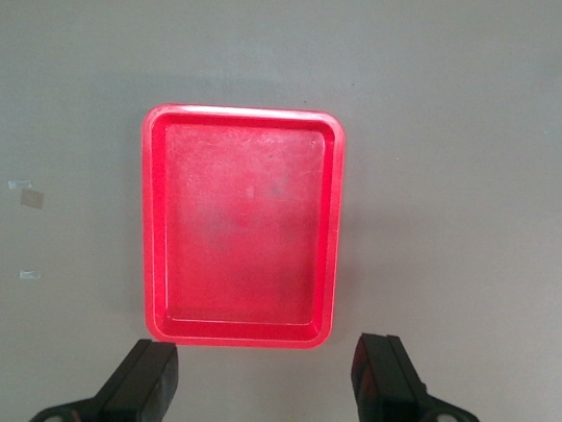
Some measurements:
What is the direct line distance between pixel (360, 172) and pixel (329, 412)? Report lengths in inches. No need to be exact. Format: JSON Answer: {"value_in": 15}
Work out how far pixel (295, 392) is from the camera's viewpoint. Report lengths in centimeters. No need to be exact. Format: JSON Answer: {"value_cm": 62}
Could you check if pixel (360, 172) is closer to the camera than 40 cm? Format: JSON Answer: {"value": false}
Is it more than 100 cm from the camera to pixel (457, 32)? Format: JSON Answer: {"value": false}
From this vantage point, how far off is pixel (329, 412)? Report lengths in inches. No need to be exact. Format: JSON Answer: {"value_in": 25}
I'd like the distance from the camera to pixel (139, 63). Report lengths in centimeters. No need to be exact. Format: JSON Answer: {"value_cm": 54}
